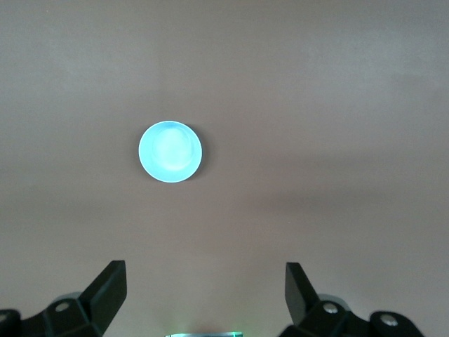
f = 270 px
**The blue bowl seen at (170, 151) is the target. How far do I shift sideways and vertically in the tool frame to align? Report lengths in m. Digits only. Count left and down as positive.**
[0.099, -0.051]

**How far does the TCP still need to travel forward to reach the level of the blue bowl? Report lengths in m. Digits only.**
0.404

